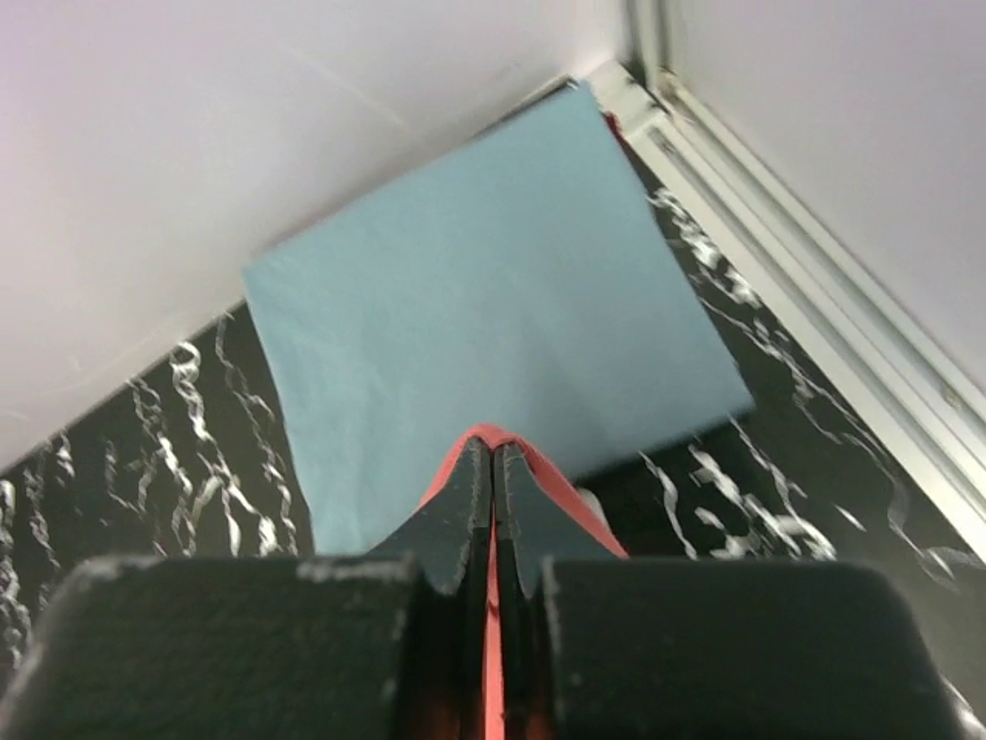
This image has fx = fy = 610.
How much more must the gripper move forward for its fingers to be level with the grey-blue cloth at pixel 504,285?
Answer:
About 18.9 cm
